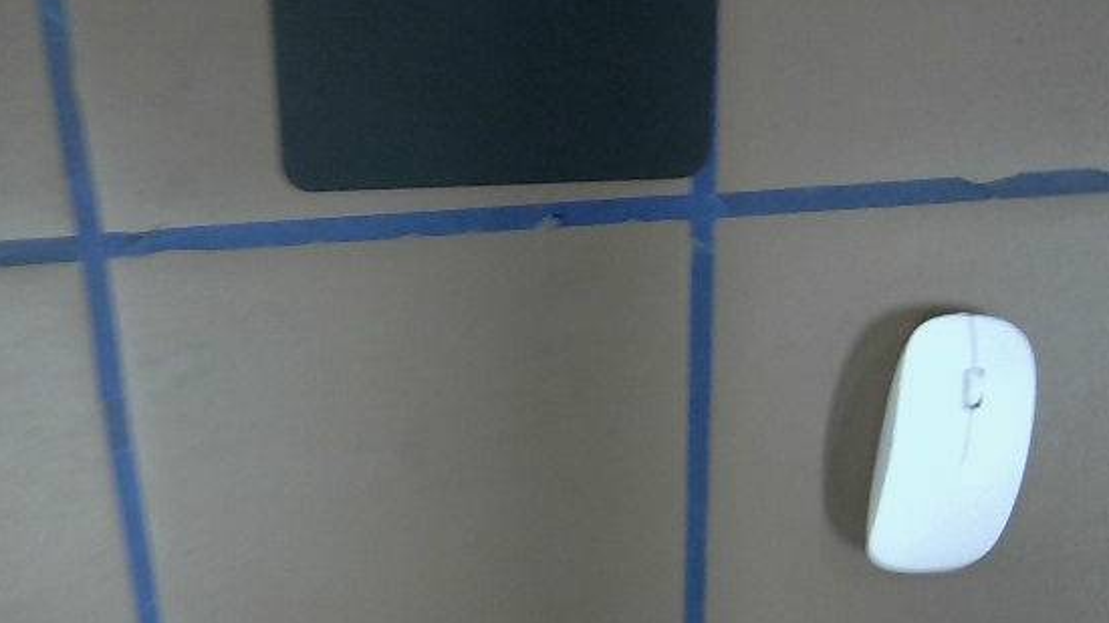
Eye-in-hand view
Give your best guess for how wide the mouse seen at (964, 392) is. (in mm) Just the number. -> 61
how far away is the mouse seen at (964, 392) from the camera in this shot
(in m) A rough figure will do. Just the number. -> 0.37
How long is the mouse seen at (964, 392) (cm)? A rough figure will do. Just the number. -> 11
